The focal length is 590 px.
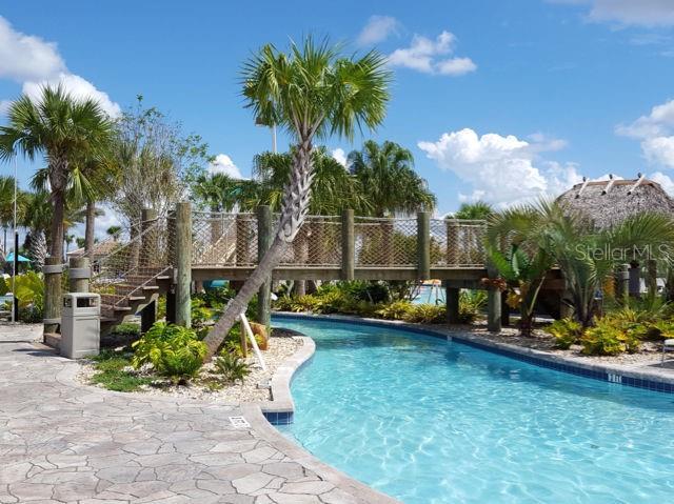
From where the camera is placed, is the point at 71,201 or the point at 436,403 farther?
the point at 71,201

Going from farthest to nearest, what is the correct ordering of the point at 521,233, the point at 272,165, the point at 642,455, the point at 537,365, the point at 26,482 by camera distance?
1. the point at 272,165
2. the point at 521,233
3. the point at 537,365
4. the point at 642,455
5. the point at 26,482

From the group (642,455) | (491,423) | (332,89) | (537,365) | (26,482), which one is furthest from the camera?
(537,365)

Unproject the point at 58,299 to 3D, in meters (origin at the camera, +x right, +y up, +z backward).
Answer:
(-5.51, -0.94, -11.70)

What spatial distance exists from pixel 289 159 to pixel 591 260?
13078 millimetres

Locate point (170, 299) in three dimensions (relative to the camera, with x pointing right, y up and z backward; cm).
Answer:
(-355, -101, -1257)

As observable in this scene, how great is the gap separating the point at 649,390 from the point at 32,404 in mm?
8149

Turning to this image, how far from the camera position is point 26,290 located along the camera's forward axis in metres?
15.6

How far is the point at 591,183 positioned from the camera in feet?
65.2

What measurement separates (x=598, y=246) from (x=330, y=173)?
487 inches

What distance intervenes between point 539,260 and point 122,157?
1621 cm

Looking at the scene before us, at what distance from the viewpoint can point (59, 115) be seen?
13750 mm

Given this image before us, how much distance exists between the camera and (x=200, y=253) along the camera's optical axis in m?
11.7

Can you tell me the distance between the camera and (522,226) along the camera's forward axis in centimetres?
1273

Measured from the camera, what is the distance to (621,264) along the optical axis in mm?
11539

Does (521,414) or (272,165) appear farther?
(272,165)

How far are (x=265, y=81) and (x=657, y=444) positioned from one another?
671 cm

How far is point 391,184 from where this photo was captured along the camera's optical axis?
3009cm

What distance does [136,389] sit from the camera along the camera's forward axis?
724 cm

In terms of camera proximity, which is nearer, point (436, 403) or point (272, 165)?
point (436, 403)

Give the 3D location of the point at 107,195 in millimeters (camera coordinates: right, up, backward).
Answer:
(-8297, 2060, -21406)

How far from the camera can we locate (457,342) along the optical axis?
13773 millimetres

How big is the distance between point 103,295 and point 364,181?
66.0 feet
